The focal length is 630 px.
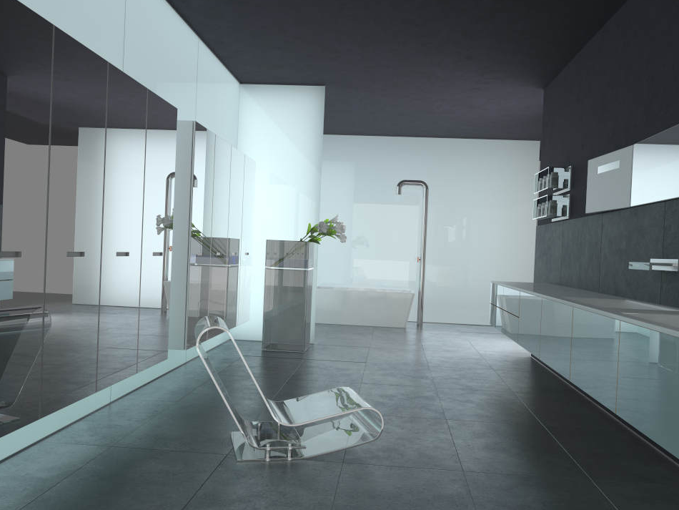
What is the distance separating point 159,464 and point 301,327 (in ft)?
15.1

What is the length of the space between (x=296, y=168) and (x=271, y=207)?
2.23 ft

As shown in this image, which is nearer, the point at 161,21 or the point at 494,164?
the point at 161,21

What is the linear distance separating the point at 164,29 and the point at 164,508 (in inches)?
185

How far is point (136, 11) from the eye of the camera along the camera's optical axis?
5.61 m

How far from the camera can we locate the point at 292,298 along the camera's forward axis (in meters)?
8.50

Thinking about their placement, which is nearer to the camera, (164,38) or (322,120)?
(164,38)

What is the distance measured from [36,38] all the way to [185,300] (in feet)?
10.4

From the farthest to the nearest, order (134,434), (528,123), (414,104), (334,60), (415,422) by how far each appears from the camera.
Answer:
(528,123)
(414,104)
(334,60)
(415,422)
(134,434)

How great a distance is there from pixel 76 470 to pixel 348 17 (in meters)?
4.93

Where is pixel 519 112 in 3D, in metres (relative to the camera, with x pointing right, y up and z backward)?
(2.96, 2.34, -10.45)

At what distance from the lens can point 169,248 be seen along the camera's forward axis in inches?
218

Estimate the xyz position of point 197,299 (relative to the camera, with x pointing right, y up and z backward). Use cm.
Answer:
(-144, -45, -642)

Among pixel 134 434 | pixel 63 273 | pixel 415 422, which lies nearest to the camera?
pixel 63 273

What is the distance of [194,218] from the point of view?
6.19m

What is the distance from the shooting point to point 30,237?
340 centimetres

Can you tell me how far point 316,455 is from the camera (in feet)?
13.7

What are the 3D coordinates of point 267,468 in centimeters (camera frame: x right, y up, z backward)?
(-45, -134, -395)

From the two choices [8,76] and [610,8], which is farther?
[610,8]

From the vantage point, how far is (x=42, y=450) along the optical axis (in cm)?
411

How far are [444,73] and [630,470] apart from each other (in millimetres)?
5691

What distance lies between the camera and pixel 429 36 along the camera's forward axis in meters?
7.00

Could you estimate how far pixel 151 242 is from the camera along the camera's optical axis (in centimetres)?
513
